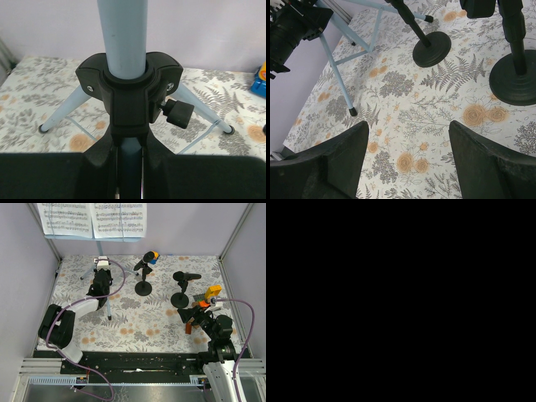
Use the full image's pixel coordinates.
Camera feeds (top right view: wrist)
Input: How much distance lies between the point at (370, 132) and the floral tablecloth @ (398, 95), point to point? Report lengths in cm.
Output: Estimated: 12cm.
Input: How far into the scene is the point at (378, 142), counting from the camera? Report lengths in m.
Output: Close to 0.45m.
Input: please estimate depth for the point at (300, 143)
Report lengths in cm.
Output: It's about 66cm away.
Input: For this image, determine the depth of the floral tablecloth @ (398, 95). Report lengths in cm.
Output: Looks like 48cm.
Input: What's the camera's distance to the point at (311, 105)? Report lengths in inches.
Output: 30in from the camera.
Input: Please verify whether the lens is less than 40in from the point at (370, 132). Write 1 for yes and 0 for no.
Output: 1
